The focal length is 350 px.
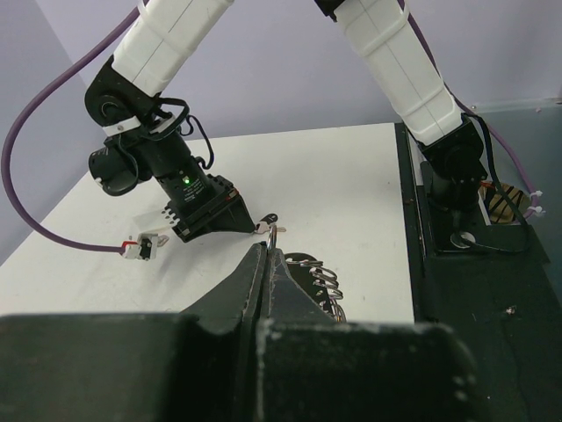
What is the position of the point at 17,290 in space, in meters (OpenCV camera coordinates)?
(-0.438, 0.126, 0.570)

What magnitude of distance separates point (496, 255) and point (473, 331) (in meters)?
0.12

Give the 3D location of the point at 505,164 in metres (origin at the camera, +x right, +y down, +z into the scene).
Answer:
(0.368, -0.081, 0.556)

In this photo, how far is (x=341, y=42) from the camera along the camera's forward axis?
667 mm

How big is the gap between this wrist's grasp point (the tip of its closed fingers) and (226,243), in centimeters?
40.8

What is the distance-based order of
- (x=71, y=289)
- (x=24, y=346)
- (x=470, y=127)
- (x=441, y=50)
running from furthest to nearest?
(x=441, y=50)
(x=71, y=289)
(x=470, y=127)
(x=24, y=346)

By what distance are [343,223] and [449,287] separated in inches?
6.76

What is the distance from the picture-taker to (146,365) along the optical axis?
0.03 metres

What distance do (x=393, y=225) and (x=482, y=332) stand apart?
0.18 metres

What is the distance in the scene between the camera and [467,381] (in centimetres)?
3.0

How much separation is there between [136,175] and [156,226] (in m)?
0.21

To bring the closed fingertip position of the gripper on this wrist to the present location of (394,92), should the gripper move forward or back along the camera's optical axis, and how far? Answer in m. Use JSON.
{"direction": "forward", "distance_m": 0.225}

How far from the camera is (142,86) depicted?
34.8 cm

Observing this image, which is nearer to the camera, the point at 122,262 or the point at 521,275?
the point at 521,275

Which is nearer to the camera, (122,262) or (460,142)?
(460,142)

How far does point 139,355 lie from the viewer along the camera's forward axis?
3.1 centimetres

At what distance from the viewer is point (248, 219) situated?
519mm

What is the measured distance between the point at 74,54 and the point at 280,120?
1.634ft

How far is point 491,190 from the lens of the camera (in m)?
0.52

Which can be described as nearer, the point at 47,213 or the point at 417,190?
the point at 417,190

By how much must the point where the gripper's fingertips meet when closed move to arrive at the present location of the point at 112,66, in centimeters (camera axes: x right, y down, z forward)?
(-15.8, -16.3, 18.7)

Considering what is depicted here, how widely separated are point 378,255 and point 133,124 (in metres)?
0.34

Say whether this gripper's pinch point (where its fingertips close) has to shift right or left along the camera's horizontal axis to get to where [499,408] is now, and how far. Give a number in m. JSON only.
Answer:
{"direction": "right", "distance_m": 0.211}

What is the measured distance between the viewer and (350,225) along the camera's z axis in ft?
1.72

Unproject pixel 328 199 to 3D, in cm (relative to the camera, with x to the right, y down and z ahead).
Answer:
(8.3, -2.6, 57.7)

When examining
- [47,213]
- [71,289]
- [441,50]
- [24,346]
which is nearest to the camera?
[24,346]

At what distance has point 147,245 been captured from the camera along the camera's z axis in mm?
442
